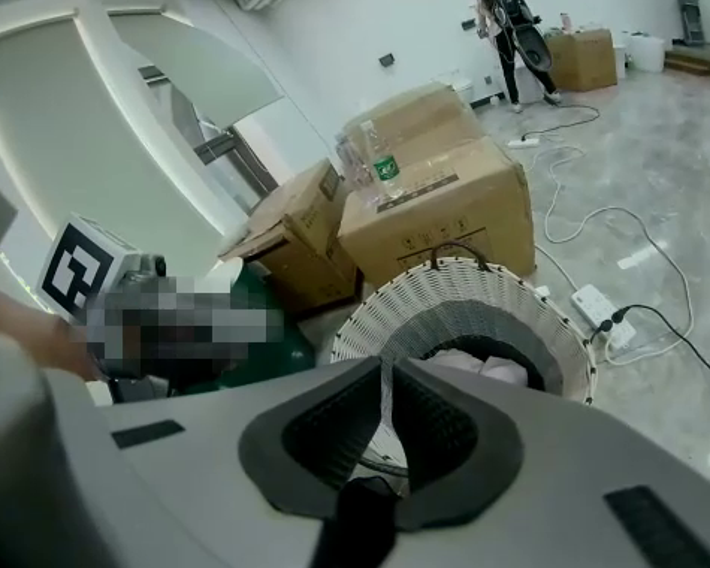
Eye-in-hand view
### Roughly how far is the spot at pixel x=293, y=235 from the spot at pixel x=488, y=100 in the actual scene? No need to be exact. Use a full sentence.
A string stretched from the spot at pixel x=293, y=235 to the spot at pixel x=488, y=100 would measure 304cm.

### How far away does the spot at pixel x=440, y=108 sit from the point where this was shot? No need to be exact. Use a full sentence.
From where the picture was taken, the spot at pixel x=440, y=108 is about 65cm away.

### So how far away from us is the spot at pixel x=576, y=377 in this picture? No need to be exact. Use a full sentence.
In camera coordinates, the spot at pixel x=576, y=377 has a depth of 22cm.

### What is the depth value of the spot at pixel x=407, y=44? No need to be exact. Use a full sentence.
Measured from the camera, the spot at pixel x=407, y=44 is 176cm away.

